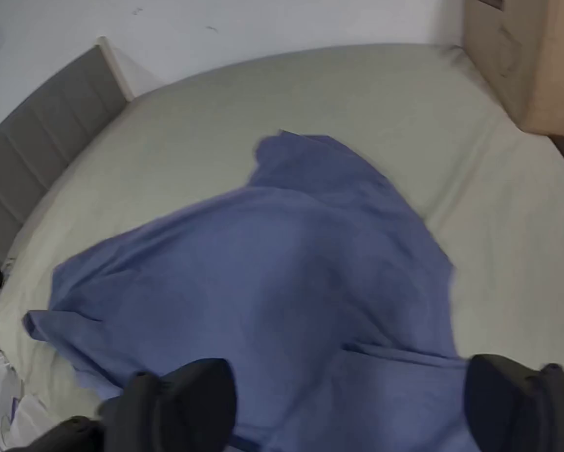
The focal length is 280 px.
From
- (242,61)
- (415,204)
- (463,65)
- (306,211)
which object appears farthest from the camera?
(242,61)

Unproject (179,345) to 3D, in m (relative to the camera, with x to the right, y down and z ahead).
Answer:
(-0.124, 0.133, 0.295)

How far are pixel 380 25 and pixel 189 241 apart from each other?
932mm

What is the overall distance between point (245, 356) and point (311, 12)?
1.048m

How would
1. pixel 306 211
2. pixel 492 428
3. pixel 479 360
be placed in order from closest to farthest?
pixel 492 428 < pixel 479 360 < pixel 306 211

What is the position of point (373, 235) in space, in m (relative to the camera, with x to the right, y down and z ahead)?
(0.105, 0.011, 0.310)

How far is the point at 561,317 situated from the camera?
17.1cm

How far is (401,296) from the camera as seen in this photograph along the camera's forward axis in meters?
0.254

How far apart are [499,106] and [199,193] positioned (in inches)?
24.22

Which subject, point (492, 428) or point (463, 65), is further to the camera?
point (463, 65)

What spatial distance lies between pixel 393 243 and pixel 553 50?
0.426m

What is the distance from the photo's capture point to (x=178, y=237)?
16.11 inches

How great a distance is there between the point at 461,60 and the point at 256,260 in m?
0.800

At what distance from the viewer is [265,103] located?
0.634m

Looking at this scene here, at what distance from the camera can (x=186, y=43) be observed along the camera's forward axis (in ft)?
3.304

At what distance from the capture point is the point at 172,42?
1.010 meters

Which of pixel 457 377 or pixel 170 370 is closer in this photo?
pixel 457 377

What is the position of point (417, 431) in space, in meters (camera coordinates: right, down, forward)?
(0.103, 0.174, 0.170)

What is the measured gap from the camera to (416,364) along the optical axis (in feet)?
0.682

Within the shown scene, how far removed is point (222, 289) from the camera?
1.071 feet

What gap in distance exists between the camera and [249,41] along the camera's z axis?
0.952 metres

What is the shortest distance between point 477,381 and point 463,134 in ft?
1.447
